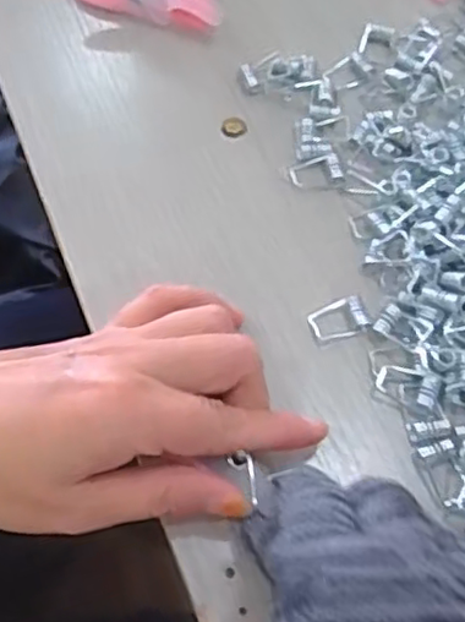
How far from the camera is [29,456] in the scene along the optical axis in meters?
0.25

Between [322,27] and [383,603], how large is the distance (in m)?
0.28

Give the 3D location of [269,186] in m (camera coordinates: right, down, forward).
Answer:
(0.016, -0.056, 0.355)

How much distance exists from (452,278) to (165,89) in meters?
0.16

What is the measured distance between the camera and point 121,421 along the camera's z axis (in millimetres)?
245

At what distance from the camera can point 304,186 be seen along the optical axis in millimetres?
355

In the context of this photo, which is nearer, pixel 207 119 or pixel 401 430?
pixel 401 430

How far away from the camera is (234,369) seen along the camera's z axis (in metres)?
0.28

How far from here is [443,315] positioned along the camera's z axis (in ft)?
1.04

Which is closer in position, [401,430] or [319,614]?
[319,614]

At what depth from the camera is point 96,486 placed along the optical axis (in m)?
0.26

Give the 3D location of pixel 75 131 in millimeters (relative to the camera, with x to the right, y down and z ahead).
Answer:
(-76, -86, 369)

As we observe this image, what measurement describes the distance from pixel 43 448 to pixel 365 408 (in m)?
0.13

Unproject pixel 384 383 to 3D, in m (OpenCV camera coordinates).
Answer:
(0.059, 0.028, 0.313)

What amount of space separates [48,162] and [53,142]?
0.01m

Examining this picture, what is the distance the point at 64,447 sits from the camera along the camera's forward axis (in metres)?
0.25

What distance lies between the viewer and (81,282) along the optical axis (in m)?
0.33

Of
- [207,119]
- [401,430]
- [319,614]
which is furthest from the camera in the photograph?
[207,119]

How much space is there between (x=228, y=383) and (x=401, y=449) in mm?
79

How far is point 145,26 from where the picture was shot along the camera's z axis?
1.279 feet

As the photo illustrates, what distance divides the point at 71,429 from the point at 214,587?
0.269 feet

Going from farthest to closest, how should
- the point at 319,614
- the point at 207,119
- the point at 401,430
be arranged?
the point at 207,119
the point at 401,430
the point at 319,614
